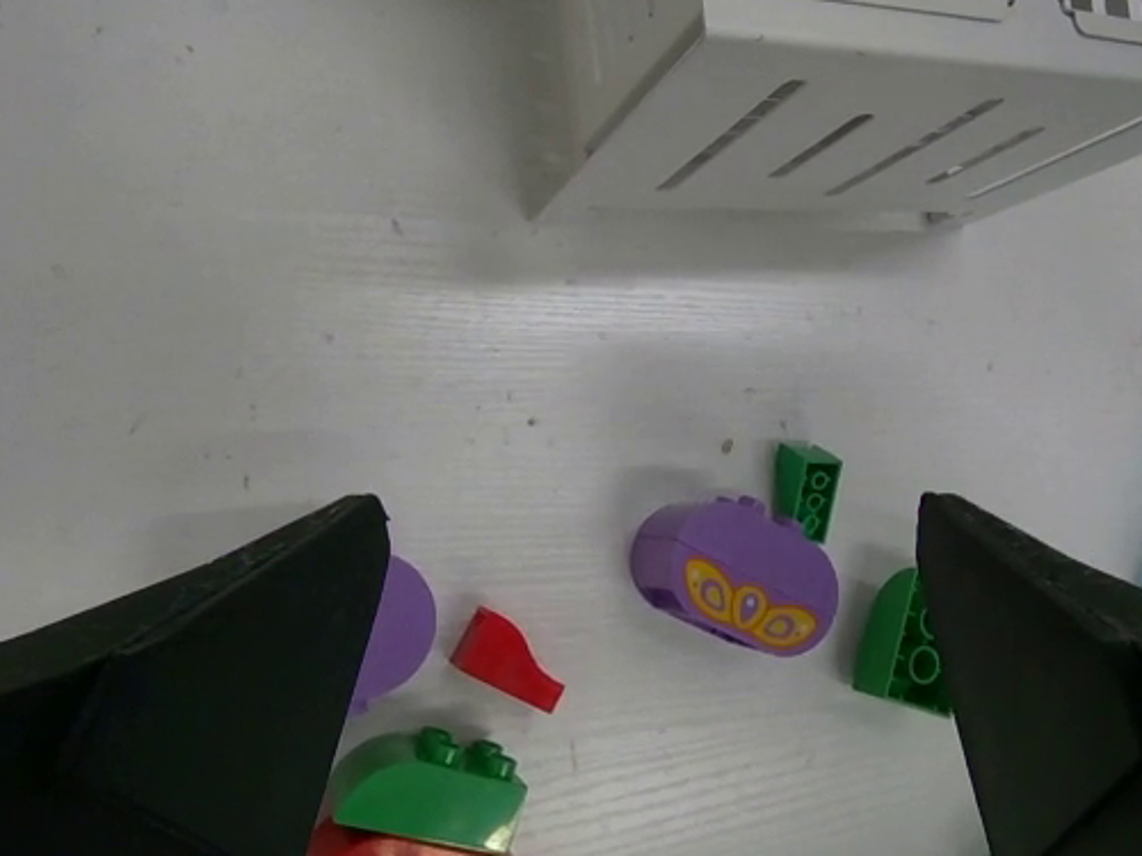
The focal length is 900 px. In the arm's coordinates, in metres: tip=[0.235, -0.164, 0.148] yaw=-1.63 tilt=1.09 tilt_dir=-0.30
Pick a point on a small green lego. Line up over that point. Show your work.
Small green lego: at (423, 786)
Going straight down, the gripper lands at: (471, 532)
Gap right in the picture: about -0.017 m
Gap up in the picture: about -0.067 m
Picture right, in the arm's axes = (cos(yaw), sin(yaw)) = (cos(-1.63), sin(-1.63)) = (-0.059, -0.998)
Picture up, in the arm's axes = (-sin(yaw), cos(yaw)) = (0.998, -0.059)
Move = gap right * picture right + gap up * picture up = -0.017 * (-0.059, -0.998) + (-0.067) * (0.998, -0.059) = (-0.066, 0.021) m
New position = tip + move = (0.235, -0.164) + (-0.066, 0.021) = (0.169, -0.143) m
Distance to move = sqrt((-0.066)^2 + 0.021^2) = 0.069 m
Lined up before moving (within 0.02 m)? 0.069 >= 0.02, so no
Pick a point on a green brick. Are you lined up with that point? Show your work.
Green brick: at (898, 665)
Going straight down, the gripper lands at: (471, 532)
Gap right in the picture: about 0.149 m
Gap up in the picture: about -0.047 m
Picture right, in the arm's axes = (cos(yaw), sin(yaw)) = (cos(-1.63), sin(-1.63)) = (-0.059, -0.998)
Picture up, in the arm's axes = (-sin(yaw), cos(yaw)) = (0.998, -0.059)
Move = gap right * picture right + gap up * picture up = 0.149 * (-0.059, -0.998) + (-0.047) * (0.998, -0.059) = (-0.056, -0.146) m
New position = tip + move = (0.235, -0.164) + (-0.056, -0.146) = (0.179, -0.310) m
Distance to move = sqrt((-0.056)^2 + (-0.146)^2) = 0.156 m
Lined up (within 0.02 m)? 0.156 >= 0.02, so no
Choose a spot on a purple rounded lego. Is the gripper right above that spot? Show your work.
Purple rounded lego: at (732, 569)
Going straight down, the gripper lands at: (471, 532)
Gap right in the picture: about 0.074 m
Gap up in the picture: about -0.012 m
Picture right, in the arm's axes = (cos(yaw), sin(yaw)) = (cos(-1.63), sin(-1.63)) = (-0.059, -0.998)
Picture up, in the arm's axes = (-sin(yaw), cos(yaw)) = (0.998, -0.059)
Move = gap right * picture right + gap up * picture up = 0.074 * (-0.059, -0.998) + (-0.012) * (0.998, -0.059) = (-0.016, -0.073) m
New position = tip + move = (0.235, -0.164) + (-0.016, -0.073) = (0.219, -0.237) m
Distance to move = sqrt((-0.016)^2 + (-0.073)^2) = 0.075 m
Lined up (within 0.02 m)? 0.075 >= 0.02, so no
